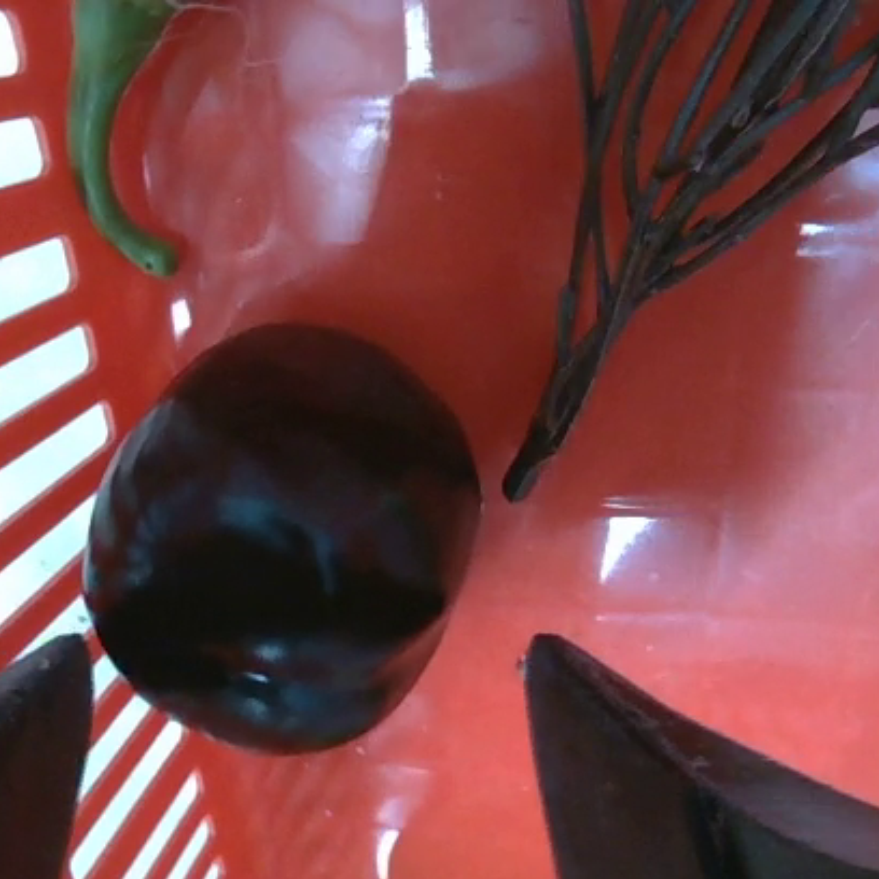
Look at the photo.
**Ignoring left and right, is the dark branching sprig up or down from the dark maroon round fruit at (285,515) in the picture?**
up

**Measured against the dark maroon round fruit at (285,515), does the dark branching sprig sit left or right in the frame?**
right

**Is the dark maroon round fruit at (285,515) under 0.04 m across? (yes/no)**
no

